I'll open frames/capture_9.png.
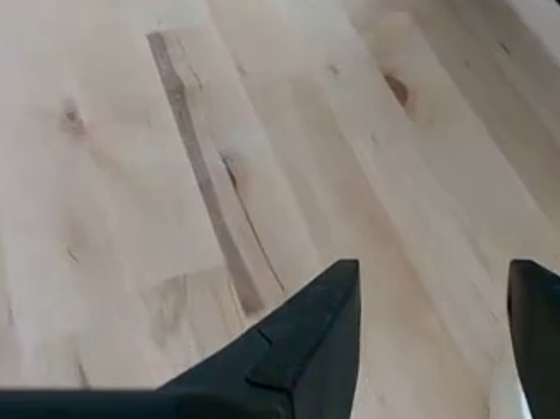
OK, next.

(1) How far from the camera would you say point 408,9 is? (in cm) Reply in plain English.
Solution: Depth: 38.8cm.
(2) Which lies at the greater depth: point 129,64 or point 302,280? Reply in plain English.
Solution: Point 129,64, I'd say.
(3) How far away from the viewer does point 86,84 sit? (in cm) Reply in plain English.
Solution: It's roughly 33.4cm from the lens.
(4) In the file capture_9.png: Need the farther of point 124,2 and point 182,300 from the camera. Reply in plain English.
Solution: Point 124,2, I'd say.
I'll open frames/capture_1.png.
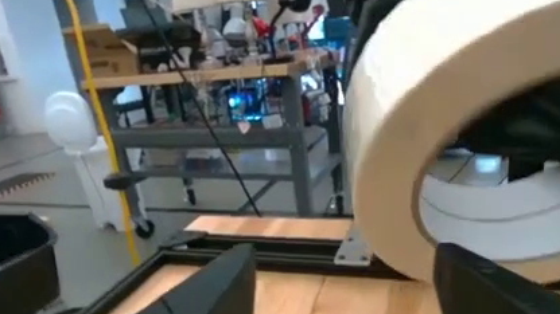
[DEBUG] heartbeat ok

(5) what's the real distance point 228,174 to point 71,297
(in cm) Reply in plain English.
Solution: Best guess: 104.7cm.
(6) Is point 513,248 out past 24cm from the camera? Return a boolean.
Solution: false
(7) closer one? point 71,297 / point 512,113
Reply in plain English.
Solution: It's point 512,113.
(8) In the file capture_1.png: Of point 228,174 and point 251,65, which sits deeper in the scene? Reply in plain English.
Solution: Point 228,174 is further.
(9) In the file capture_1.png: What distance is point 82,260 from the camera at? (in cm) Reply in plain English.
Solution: Roughly 271.8cm.
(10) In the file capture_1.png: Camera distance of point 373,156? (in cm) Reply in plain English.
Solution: 11.0cm.
